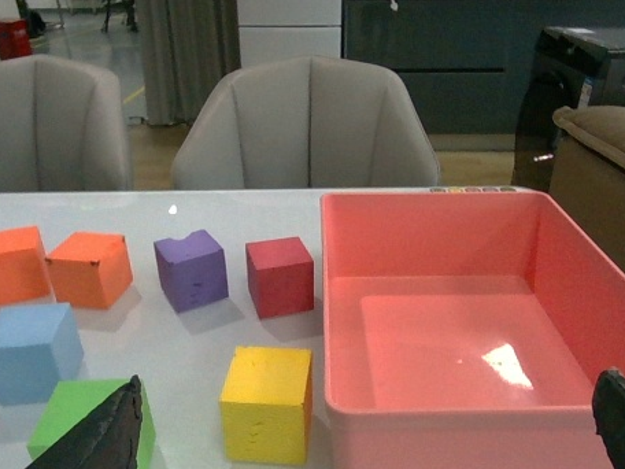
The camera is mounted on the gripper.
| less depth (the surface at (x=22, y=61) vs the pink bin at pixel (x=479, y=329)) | The pink bin at pixel (x=479, y=329) |
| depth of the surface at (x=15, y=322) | 45.1 cm |
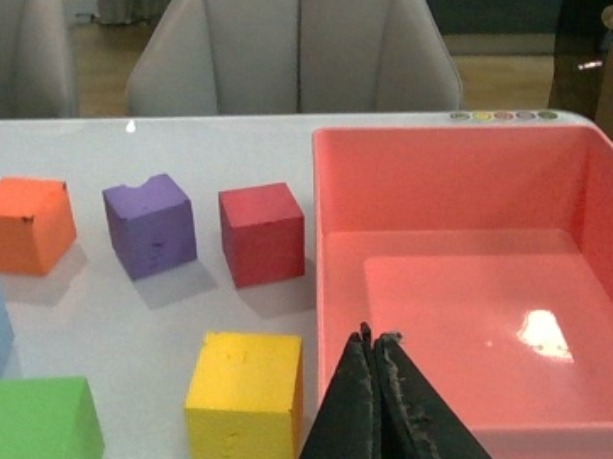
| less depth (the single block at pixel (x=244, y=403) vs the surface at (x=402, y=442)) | The surface at (x=402, y=442) |
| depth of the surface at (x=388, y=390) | 8.5 cm |
